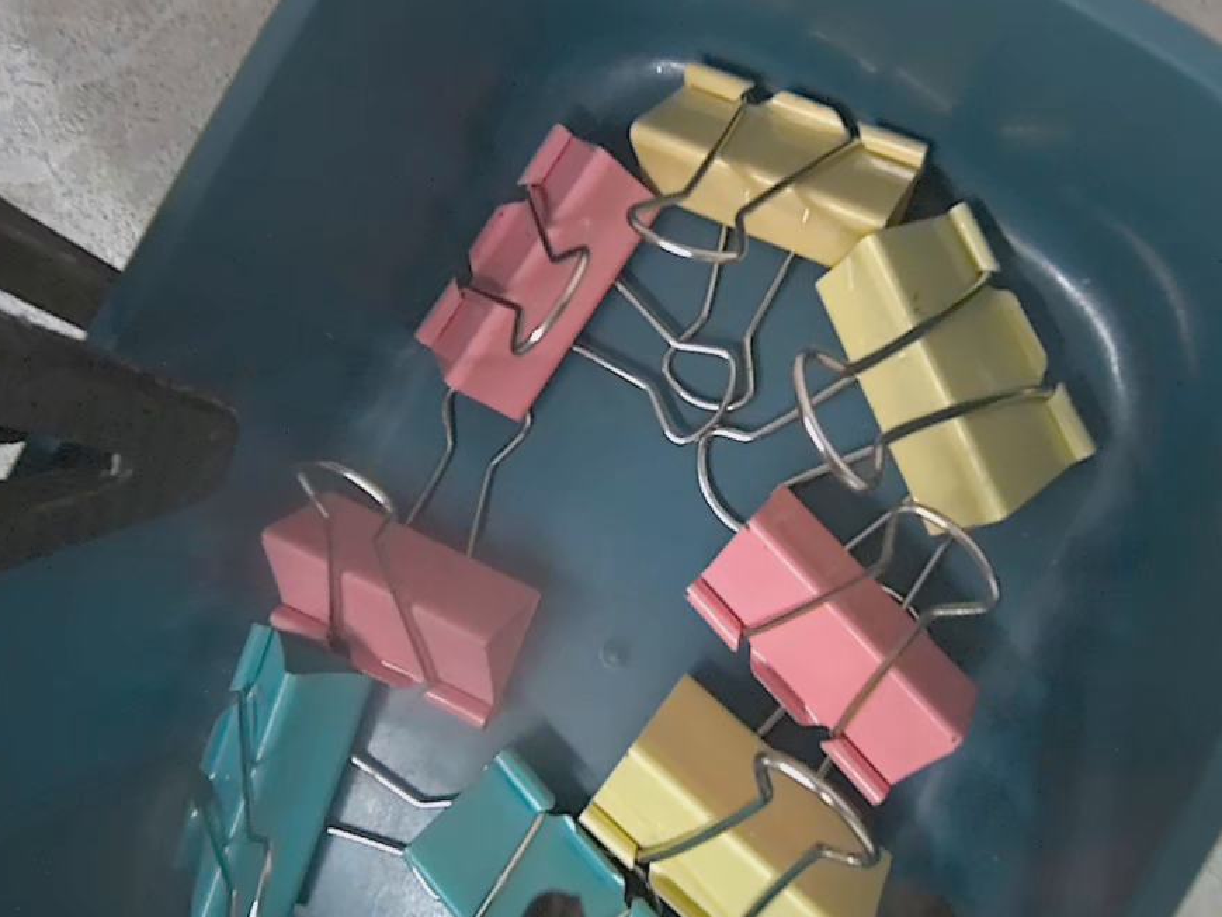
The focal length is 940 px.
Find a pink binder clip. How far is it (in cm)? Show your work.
Position in the image: (384, 593)
Edge pixels: (297, 477), (534, 590)
Span in pixels = sqrt((534 - 297)**2 + (590 - 477)**2) = 263 px
Actual span ~ 5.3 cm
Depth = focal length * actual span / span in pixels = 940 * 5.3 / 263 = 18.9 cm
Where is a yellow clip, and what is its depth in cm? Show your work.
Position in the image: (767, 159)
Edge pixels: (644, 116), (900, 213)
Span in pixels = sqrt((900 - 644)**2 + (213 - 116)**2) = 274 px
Actual span ~ 5.1 cm
Depth = focal length * actual span / span in pixels = 940 * 5.1 / 274 = 17.5 cm
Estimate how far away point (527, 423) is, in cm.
19.4
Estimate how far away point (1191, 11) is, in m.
0.187
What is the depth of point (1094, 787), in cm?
13.9
